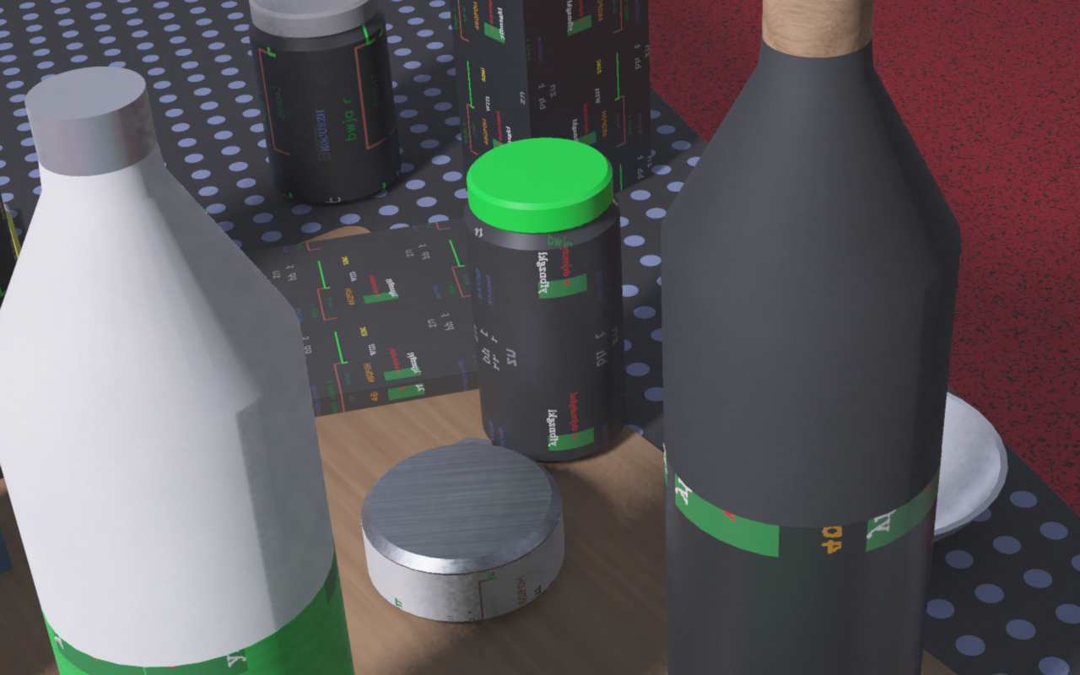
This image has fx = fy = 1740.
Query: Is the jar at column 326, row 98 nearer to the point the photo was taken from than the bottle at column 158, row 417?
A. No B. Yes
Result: A.
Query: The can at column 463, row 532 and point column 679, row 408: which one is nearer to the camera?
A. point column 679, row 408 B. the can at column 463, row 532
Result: A.
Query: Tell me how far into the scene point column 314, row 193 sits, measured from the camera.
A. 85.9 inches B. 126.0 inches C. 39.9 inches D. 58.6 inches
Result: C.
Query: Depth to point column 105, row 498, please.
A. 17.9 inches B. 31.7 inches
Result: A.
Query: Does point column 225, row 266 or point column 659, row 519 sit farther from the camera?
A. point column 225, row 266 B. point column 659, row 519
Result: B.
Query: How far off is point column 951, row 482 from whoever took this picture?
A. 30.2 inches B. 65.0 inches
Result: A.
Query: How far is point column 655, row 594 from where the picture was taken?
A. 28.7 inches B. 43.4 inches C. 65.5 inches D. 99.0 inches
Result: A.
